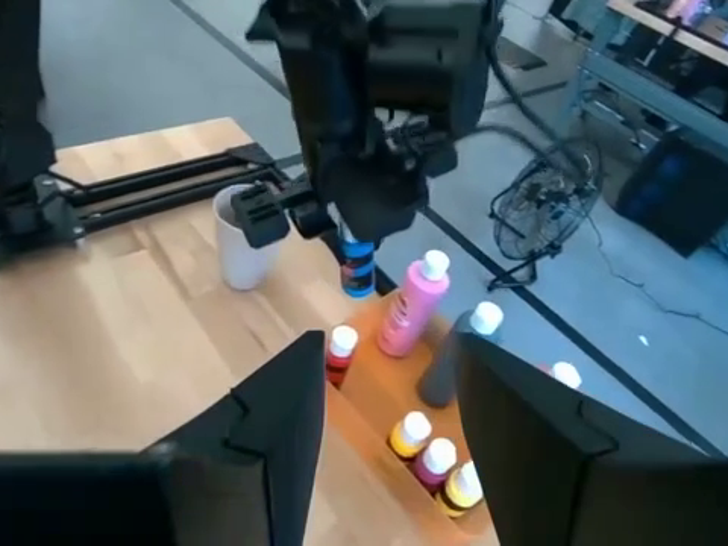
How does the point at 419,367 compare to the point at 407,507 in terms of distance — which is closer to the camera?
the point at 407,507

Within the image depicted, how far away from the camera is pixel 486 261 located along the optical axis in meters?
2.16

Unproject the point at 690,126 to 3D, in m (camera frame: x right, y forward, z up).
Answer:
(1.657, 2.523, 0.742)

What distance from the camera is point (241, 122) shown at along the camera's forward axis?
244.6 cm

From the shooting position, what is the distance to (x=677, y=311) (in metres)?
2.27

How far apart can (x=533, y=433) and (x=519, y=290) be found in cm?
211.7

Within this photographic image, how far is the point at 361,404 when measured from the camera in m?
0.59

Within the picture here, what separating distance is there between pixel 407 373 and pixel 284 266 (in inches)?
9.03

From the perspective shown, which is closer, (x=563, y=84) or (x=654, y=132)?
(x=654, y=132)

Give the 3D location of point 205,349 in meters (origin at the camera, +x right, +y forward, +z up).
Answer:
(-0.189, 0.580, -0.091)

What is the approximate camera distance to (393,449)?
49.3cm

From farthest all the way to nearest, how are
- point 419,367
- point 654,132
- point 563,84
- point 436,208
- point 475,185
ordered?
point 563,84
point 654,132
point 475,185
point 436,208
point 419,367

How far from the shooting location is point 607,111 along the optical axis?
3027 mm

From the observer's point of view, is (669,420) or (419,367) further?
(669,420)

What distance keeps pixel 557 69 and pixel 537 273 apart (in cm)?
261.2

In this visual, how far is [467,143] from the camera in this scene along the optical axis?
9.387ft

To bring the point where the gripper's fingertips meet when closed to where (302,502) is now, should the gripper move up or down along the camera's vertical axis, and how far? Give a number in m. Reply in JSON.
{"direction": "down", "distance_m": 0.020}

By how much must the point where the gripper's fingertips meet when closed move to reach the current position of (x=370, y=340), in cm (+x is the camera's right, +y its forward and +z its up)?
(0.1, 54.3, -7.1)

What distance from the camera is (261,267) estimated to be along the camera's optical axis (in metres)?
0.63

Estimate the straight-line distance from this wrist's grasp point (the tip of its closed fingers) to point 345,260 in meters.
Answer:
0.34

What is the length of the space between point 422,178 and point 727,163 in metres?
2.62

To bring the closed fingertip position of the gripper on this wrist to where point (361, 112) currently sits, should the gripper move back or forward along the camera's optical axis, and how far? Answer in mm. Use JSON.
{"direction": "forward", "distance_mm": 219}

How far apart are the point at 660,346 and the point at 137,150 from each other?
2122mm

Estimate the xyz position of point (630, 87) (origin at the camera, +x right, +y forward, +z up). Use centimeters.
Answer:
(143.0, 266.7, 99.9)

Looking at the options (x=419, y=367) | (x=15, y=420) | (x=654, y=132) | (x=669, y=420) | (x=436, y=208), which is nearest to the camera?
(x=15, y=420)

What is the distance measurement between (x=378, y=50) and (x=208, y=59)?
2.87 meters

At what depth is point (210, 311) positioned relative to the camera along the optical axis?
24.28 inches
